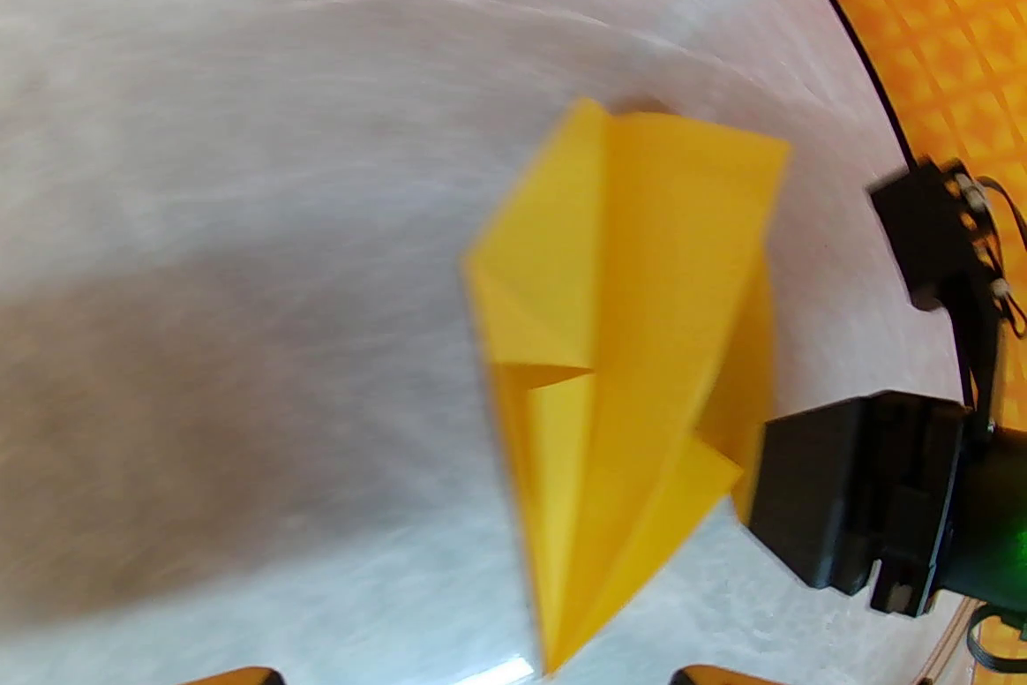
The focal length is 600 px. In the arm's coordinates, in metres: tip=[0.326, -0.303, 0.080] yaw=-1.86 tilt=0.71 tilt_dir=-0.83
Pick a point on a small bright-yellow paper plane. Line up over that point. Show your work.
Small bright-yellow paper plane: at (617, 280)
Where the gripper would land: (326, 595)
Offset right in the picture ≈ 0.094 m
Offset up in the picture ≈ 0.098 m
Picture right, in the arm's axes = (cos(yaw), sin(yaw)) = (cos(-1.86), sin(-1.86)) = (-0.285, -0.958)
Picture up, in the arm's axes = (-sin(yaw), cos(yaw)) = (0.958, -0.285)
Move = offset right * picture right + offset up * picture up = 0.094 * (-0.285, -0.958) + 0.098 * (0.958, -0.285) = (0.067, -0.118) m
Target = tip + move = (0.326, -0.303) + (0.067, -0.118) = (0.393, -0.421) m
Length of the move = sqrt(0.067^2 + (-0.118)^2) = 0.136 m
Already lined up (within 0.02 m)? 0.136 >= 0.02, so no
